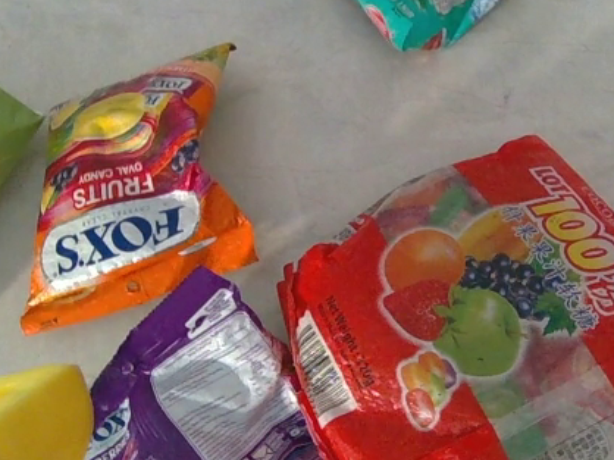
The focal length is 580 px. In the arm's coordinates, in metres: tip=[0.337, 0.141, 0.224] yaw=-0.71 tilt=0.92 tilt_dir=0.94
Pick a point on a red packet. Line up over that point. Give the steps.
Red packet: at (504, 322)
Where the gripper would land: (412, 433)
Offset right in the picture ~ 0.039 m
Offset up in the picture ~ 0.041 m
Picture right, in the arm's axes = (cos(yaw), sin(yaw)) = (cos(-0.71), sin(-0.71)) = (0.758, -0.652)
Picture up, in the arm's axes = (-sin(yaw), cos(yaw)) = (0.652, 0.758)
Move = offset right * picture right + offset up * picture up = 0.039 * (0.758, -0.652) + 0.041 * (0.652, 0.758) = (0.056, 0.006) m
New position = tip + move = (0.337, 0.141) + (0.056, 0.006) = (0.393, 0.147) m
Length of the move = sqrt(0.056**2 + 0.006**2) = 0.056 m
Already lined up (within 0.02 m)? 0.056 >= 0.02, so no
